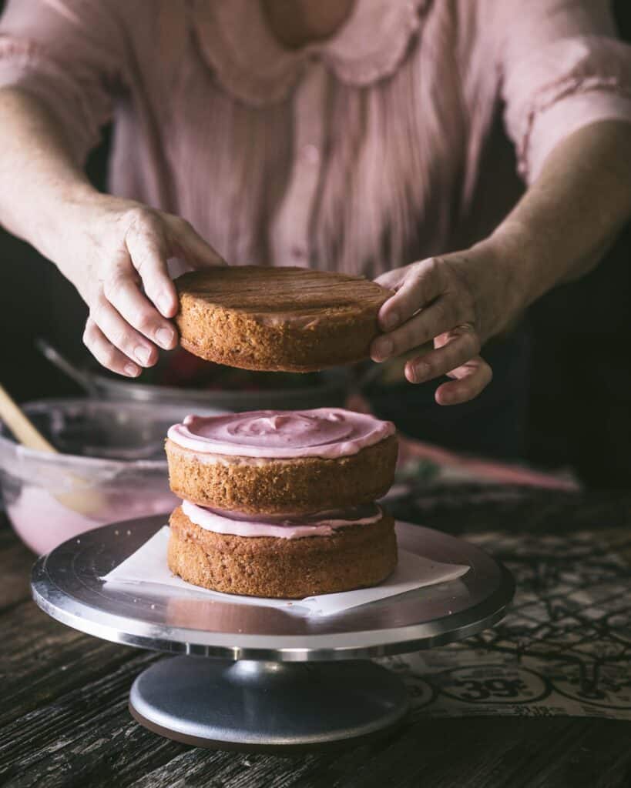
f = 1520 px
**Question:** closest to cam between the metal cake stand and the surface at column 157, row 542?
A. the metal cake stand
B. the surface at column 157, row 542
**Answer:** A

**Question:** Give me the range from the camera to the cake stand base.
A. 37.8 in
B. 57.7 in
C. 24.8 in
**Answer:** A

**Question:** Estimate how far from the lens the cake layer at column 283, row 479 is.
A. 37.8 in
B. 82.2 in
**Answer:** A

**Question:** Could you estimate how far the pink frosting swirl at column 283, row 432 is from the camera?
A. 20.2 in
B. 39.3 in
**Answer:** B

